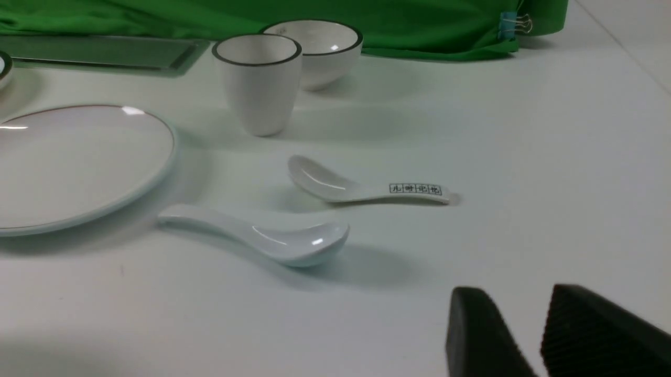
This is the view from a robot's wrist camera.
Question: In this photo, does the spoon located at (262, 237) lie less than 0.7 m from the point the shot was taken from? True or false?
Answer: True.

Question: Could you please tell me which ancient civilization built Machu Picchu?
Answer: The Inca

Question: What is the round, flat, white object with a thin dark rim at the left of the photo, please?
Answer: A plate

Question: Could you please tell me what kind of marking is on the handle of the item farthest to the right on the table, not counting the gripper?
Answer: Dark, character-like symbols

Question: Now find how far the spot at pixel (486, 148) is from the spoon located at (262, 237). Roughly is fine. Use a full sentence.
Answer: The spoon located at (262, 237) and the spot at pixel (486, 148) sit about 0.23 m from each other.

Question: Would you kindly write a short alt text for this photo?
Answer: White tableware is spread out on a pale table in front of a green cloth, with a dark gripper at the lower right.

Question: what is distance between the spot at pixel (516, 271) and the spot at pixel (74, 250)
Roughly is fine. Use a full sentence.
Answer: The direct distance between the spot at pixel (516, 271) and the spot at pixel (74, 250) works out to 0.30 m.

